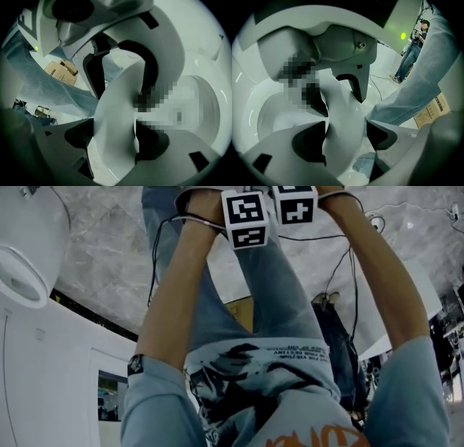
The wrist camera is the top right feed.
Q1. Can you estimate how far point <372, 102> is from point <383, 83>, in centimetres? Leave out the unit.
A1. 56.1

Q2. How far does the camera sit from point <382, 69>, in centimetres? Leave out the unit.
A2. 124.2

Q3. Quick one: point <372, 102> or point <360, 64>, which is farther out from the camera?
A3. point <372, 102>

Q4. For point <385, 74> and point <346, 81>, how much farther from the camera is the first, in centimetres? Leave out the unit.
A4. 40.8

